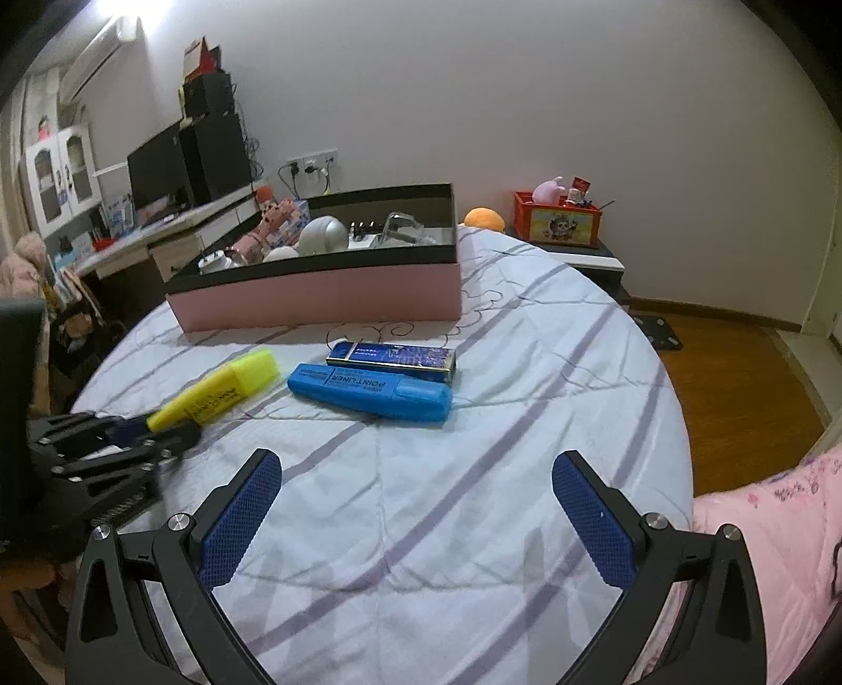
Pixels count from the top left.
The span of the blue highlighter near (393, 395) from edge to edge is 2.4 centimetres.
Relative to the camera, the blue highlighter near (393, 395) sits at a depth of 17.0 centimetres.
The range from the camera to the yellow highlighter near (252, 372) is 19.5 centimetres.
